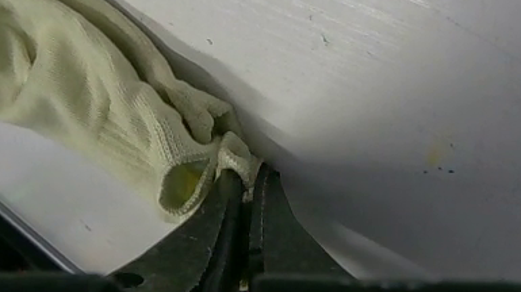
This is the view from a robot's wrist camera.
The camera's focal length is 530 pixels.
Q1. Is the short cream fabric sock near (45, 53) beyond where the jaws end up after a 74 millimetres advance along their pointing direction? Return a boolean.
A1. false

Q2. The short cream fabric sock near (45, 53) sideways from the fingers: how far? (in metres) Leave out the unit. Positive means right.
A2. -0.063

